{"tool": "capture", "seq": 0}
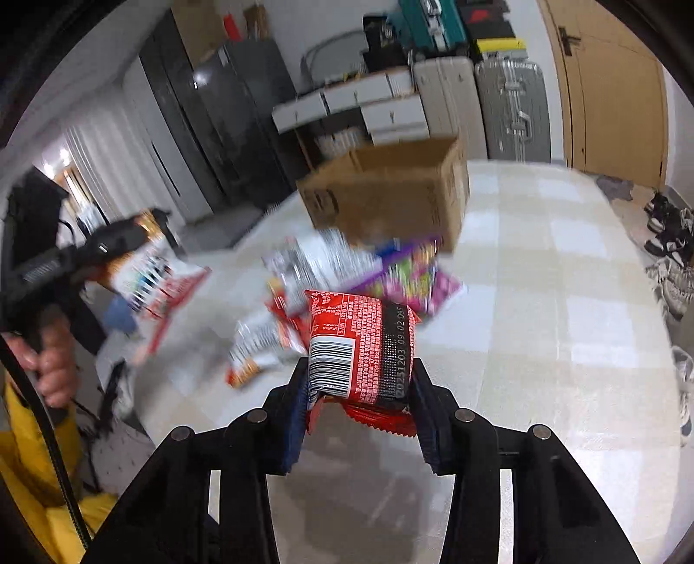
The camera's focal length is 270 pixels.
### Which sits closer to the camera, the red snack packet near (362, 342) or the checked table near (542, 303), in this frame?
The red snack packet

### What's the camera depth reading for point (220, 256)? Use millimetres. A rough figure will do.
574 mm

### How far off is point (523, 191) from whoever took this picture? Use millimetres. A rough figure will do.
400 mm

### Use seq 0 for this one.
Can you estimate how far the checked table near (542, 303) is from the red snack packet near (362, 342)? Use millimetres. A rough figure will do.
225 mm

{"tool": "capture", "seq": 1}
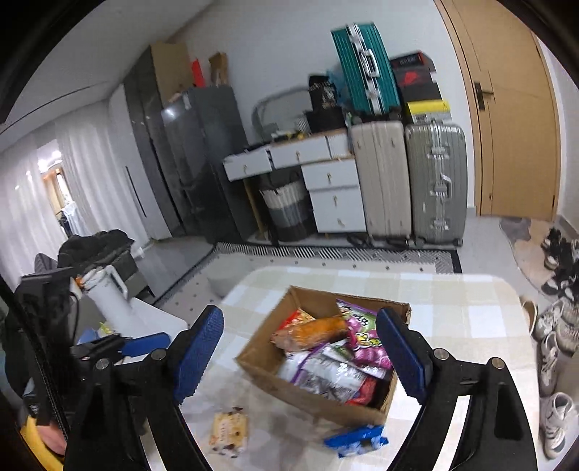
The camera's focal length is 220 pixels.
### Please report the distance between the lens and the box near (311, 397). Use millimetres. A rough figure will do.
220 mm

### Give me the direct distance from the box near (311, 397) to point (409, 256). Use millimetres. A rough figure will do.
1451 mm

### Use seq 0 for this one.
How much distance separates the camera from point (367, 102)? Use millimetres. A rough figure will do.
1459 mm

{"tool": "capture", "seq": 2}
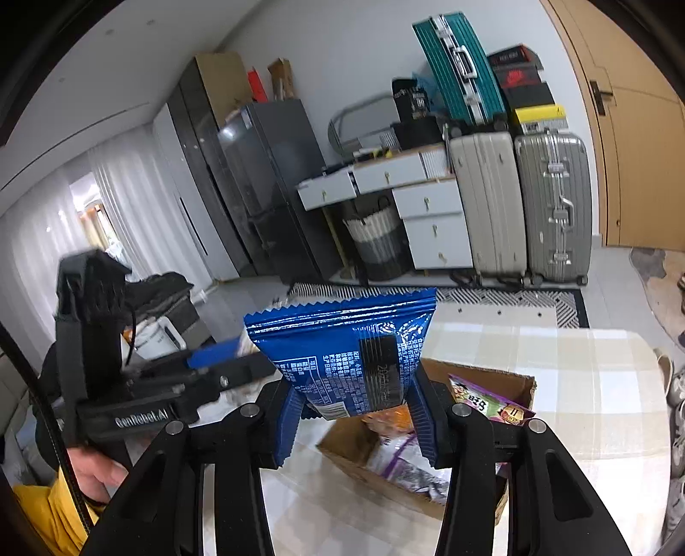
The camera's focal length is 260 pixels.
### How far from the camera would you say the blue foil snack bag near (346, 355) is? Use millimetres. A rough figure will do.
86 mm

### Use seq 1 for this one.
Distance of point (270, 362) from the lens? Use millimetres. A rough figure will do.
346 mm

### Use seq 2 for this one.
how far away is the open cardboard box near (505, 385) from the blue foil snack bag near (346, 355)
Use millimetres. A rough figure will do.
283 mm

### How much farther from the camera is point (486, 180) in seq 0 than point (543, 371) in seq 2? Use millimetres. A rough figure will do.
113 mm

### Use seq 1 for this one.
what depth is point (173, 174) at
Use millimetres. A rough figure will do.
2211 mm

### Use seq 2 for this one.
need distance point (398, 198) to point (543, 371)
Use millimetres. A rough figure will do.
1520 mm

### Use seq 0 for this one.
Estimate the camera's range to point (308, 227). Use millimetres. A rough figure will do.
516 mm

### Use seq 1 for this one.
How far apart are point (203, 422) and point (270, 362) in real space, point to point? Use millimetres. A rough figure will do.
183 mm

